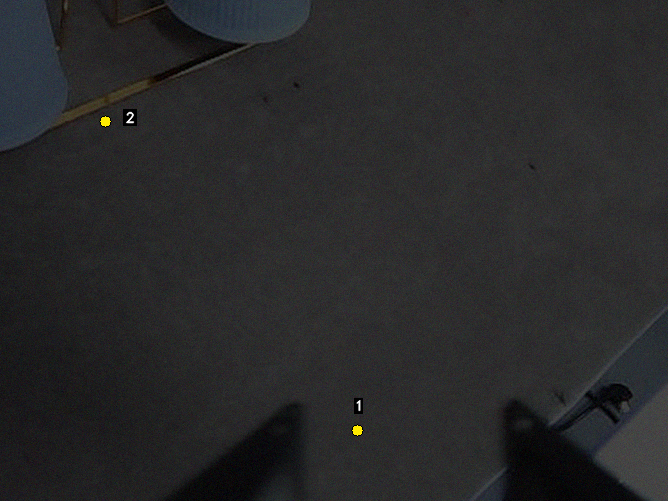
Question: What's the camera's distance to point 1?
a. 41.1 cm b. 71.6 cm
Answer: a

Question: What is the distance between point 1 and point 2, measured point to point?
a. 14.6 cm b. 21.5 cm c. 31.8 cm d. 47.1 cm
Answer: b

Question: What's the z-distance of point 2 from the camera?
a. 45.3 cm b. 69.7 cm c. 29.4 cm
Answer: a

